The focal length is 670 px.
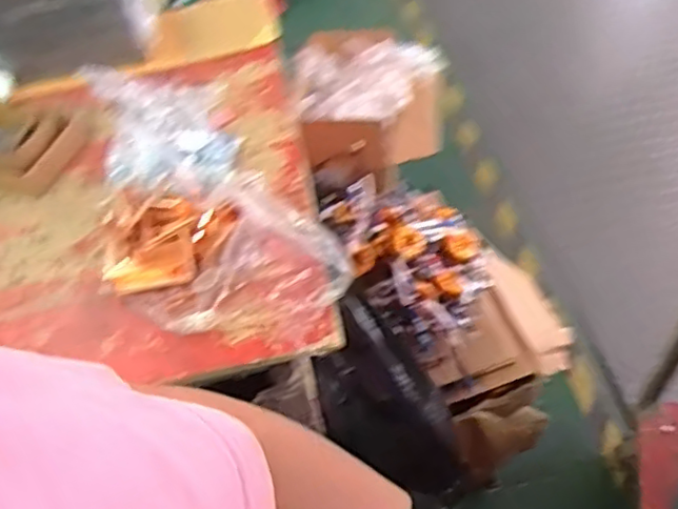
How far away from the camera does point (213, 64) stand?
1151 mm

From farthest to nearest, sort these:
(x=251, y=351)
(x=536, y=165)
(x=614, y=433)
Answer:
(x=536, y=165) → (x=614, y=433) → (x=251, y=351)

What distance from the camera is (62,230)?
3.040ft

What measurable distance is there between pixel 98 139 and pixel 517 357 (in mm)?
808

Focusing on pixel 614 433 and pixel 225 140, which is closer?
pixel 225 140

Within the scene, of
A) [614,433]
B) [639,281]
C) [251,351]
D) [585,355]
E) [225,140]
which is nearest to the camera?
[251,351]

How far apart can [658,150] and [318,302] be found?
1.634 m

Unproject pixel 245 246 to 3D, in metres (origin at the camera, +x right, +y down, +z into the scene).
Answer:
(-0.116, -0.010, 0.842)

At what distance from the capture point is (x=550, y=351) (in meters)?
1.294

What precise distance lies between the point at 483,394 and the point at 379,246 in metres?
0.333

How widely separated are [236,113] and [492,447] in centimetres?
73.6

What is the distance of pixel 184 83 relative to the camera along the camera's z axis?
1084mm

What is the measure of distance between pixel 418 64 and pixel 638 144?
73.8 cm

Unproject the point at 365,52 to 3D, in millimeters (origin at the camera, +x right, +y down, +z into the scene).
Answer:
(78, -589, 1956)

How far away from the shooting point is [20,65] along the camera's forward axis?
3.790 ft

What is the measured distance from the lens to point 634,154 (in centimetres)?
206.4

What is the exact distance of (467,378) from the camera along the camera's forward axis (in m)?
1.204

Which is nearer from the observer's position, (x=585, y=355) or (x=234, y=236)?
(x=234, y=236)

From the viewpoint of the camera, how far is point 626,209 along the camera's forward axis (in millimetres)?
1977

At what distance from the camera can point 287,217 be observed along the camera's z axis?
0.839 metres

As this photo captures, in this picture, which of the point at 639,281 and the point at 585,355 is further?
the point at 639,281

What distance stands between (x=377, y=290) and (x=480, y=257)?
22.0 cm

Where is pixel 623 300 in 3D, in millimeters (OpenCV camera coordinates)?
(782, 126, 1849)
